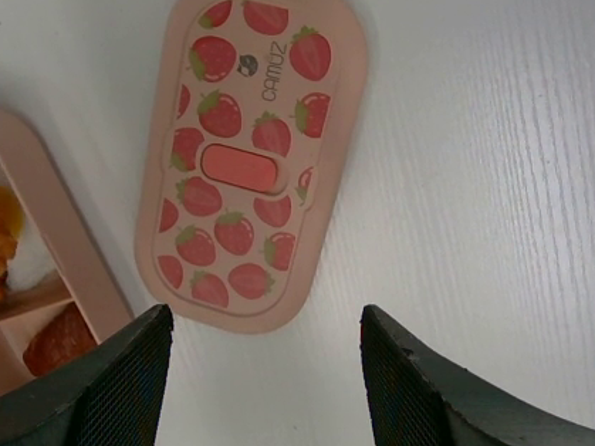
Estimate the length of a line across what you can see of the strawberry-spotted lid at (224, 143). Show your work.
True span ≈ 10.2 cm
Opposite edges: (152, 127), (340, 171)
Apparent span = √((340 - 152)² + (171 - 127)²) = 193 px
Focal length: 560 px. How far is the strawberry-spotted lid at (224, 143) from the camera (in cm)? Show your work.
Depth = focal length × true span / apparent span = 560 × 10.2 / 193 = 29.6 cm
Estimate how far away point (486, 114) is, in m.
0.26
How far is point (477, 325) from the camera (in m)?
0.29
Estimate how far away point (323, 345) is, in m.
0.32
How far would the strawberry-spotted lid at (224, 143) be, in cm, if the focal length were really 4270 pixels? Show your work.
Depth = focal length × true span / apparent span = 4270 × 10.2 / 193 = 225.7 cm
